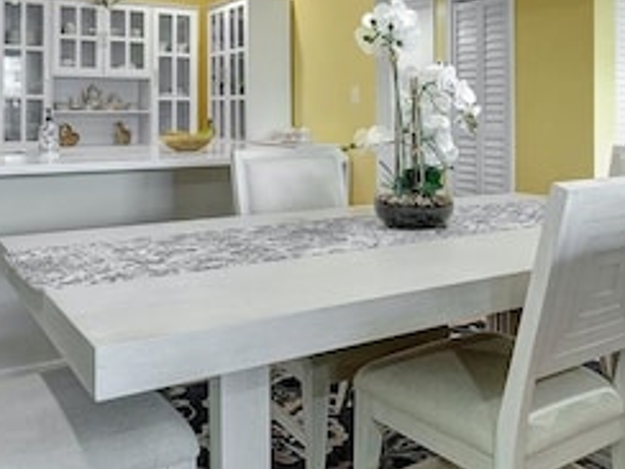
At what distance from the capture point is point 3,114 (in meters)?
5.50

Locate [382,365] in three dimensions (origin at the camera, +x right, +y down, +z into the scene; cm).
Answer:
(17, 31, 188)

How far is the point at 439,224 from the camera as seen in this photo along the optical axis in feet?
7.03

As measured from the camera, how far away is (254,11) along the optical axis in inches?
208

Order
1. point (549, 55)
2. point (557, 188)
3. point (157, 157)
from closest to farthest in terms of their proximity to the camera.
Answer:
point (557, 188)
point (157, 157)
point (549, 55)

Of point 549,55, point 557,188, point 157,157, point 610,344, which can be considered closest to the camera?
point 557,188

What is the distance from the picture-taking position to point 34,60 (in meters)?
5.51

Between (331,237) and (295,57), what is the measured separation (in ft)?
12.2

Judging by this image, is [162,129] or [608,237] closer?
[608,237]

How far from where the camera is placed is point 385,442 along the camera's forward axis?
8.45 feet

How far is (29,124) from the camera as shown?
5603 mm

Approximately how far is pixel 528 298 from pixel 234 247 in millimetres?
761

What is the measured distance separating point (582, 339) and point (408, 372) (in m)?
0.43

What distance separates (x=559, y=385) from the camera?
5.64 ft

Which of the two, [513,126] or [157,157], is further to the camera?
[513,126]

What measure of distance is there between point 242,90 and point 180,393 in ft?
9.74

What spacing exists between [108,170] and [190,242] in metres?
1.17

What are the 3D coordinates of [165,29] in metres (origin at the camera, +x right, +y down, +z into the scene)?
(-1.21, -1.71, 5.95)

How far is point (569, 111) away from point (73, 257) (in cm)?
432

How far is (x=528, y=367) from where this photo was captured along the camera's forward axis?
1458 millimetres

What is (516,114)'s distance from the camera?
5.64m

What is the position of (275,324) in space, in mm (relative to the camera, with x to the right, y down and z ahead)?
(-61, 140, 1279)
